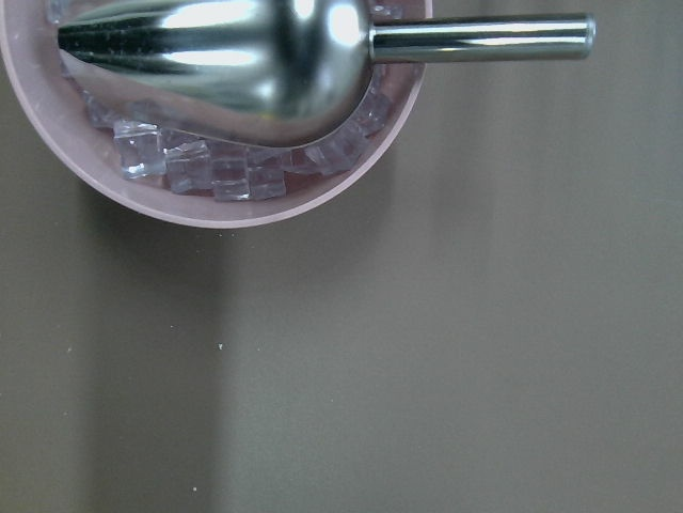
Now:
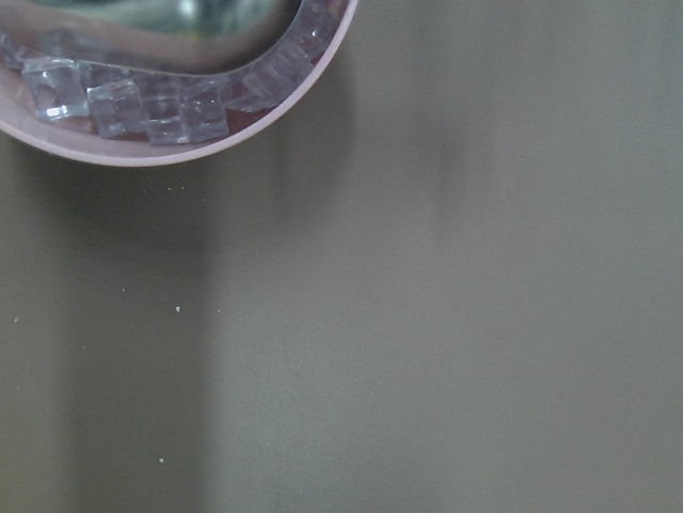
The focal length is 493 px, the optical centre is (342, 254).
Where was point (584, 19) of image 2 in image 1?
[603, 101]
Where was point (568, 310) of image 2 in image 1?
[580, 363]
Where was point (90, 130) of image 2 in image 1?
[162, 186]
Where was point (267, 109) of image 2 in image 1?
[321, 176]
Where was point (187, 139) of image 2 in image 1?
[248, 196]
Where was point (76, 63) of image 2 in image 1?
[159, 129]
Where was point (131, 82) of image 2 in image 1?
[204, 145]
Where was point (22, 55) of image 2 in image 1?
[109, 117]
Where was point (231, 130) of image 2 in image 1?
[287, 192]
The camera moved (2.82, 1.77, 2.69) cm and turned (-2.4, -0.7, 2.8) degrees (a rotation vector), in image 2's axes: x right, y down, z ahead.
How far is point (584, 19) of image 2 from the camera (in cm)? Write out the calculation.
In image 1: (603, 101)
Lens distortion: small
With the camera's turn undone = (603, 101) rotated by (2.4, 0.7, -2.8) degrees = (606, 64)
Disparity in y = 64 - 19 = 45 px
Pixels from centre = 64 - 254 = -190 px
Depth = (focal length * move down - pixels from centre * move ahead) / disparity = (493 * 1.77 - (-190) * 2.69) / 45 = (872.61 - (-511.1)) / 45 = 1383.71 / 45 = 30.7 cm
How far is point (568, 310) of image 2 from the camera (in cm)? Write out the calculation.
In image 1: (580, 363)
Lens distortion: small
With the camera's turn undone = (580, 363) rotated by (2.4, 0.7, -2.8) degrees = (590, 330)
Disparity in x = 590 - 568 = 22 px
Pixels from centre = 590 - 342 = 248 px
Depth = (focal length * move right - pixels from centre * move ahead) / disparity = (493 * 2.82 - 248 * 2.69) / 22 = (1390.26 - 667.12) / 22 = 723.14 / 22 = 32.9 cm
